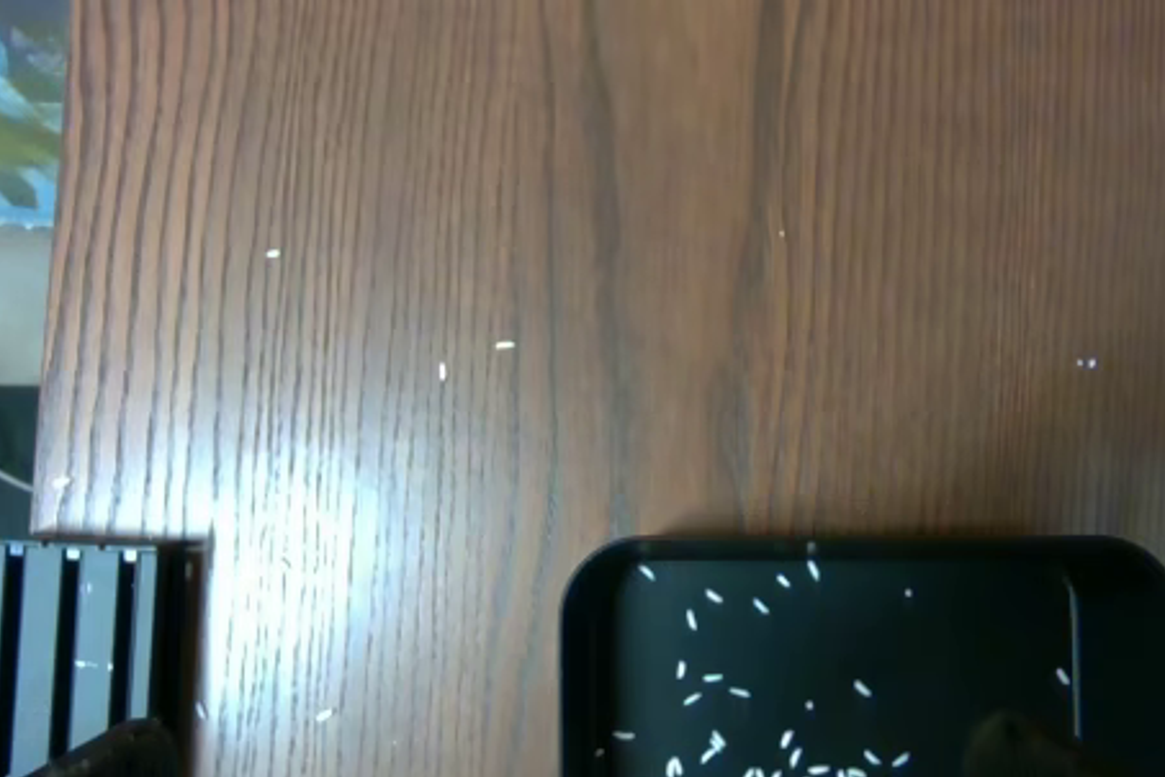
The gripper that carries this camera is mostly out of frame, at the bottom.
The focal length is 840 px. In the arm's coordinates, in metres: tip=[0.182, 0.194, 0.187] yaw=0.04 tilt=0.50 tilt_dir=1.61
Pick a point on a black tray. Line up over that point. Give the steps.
Black tray: at (955, 621)
Going straight down, the gripper lands at: (572, 599)
Offset right in the image ≈ 0.132 m
Offset up in the image ≈ -0.010 m
Image right, in the arm's axes = (cos(yaw), sin(yaw)) = (cos(0.04), sin(0.04)) = (0.999, 0.040)
Image up, in the arm's axes = (-sin(yaw), cos(yaw)) = (-0.040, 0.999)
Move = offset right × image right + offset up × image up = 0.132 × (0.999, 0.040) + (-0.010) × (-0.040, 0.999) = (0.132, -0.005) m
Goal = tip + move = (0.182, 0.194) + (0.132, -0.005) = (0.314, 0.189) m
Length of the move = √(0.132² + (-0.005)²) = 0.132 m
Lined up before the move (within 0.02 m)? 0.132 ≥ 0.02, so no
